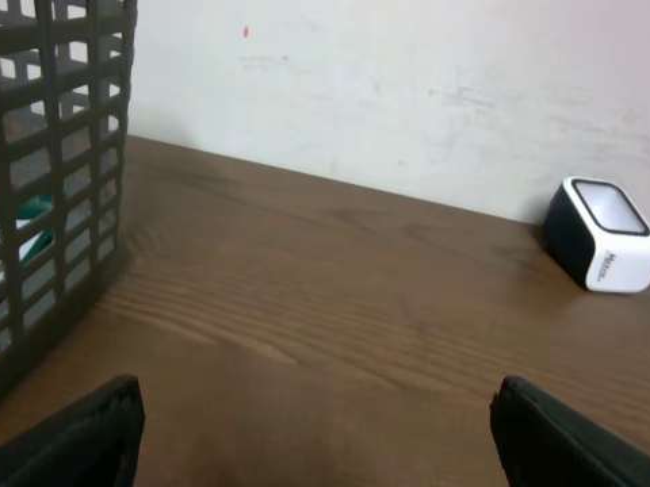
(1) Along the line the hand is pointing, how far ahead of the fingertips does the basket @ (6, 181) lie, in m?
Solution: 0.122 meters
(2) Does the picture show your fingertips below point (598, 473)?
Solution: no
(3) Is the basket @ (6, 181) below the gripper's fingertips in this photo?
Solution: no
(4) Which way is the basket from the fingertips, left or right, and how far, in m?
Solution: 0.142 meters left
